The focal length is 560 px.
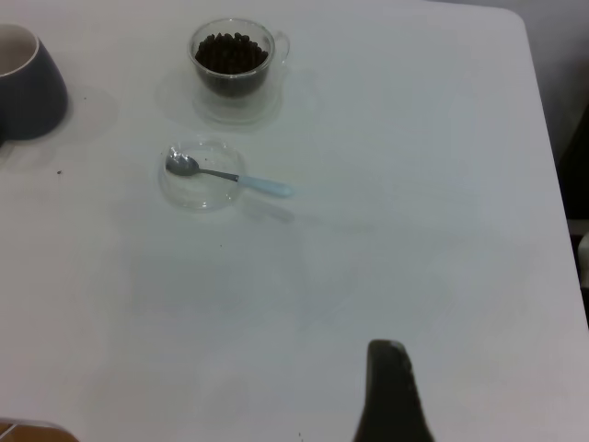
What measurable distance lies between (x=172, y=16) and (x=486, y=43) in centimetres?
37.8

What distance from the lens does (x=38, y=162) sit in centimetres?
55.7

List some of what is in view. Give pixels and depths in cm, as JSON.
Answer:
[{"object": "spoon", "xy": [266, 187], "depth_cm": 55.4}]

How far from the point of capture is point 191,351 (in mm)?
467

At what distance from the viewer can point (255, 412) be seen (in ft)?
1.458

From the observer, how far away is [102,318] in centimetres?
47.9

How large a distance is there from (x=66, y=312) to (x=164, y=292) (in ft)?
0.268

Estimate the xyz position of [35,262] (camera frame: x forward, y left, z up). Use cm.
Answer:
(50.2, 22.6, -3.3)

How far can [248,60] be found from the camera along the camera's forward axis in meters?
0.590

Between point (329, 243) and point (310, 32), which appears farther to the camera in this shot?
point (310, 32)

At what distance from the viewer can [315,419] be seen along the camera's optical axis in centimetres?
44.4

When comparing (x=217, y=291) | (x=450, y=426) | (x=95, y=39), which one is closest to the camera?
(x=450, y=426)

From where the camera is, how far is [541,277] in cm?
51.8

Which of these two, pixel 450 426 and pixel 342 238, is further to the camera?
pixel 342 238

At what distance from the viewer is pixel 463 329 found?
48.9 centimetres

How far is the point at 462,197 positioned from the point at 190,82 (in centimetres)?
31.7

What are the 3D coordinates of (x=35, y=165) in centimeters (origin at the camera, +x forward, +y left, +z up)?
(55.5, 25.0, 6.0)

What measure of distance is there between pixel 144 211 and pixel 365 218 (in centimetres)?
21.3
